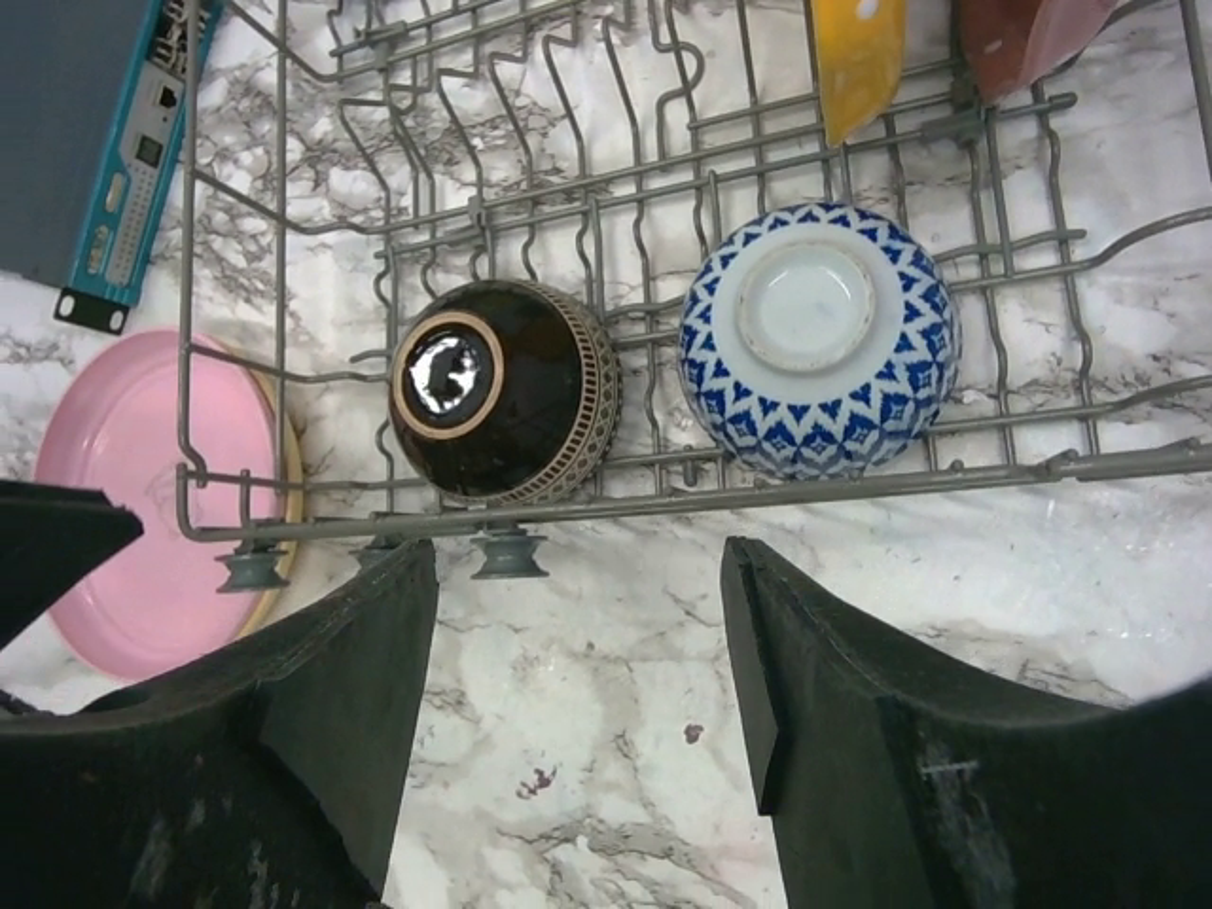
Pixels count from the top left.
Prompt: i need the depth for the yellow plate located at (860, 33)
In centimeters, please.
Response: 22.9 cm

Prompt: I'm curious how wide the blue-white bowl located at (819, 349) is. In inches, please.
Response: 4.1 in

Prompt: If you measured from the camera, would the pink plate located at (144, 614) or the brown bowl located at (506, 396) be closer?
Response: The brown bowl

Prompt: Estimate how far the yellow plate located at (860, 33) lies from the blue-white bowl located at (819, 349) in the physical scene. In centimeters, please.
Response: 9.9 cm

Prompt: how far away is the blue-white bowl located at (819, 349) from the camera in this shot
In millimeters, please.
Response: 260 mm

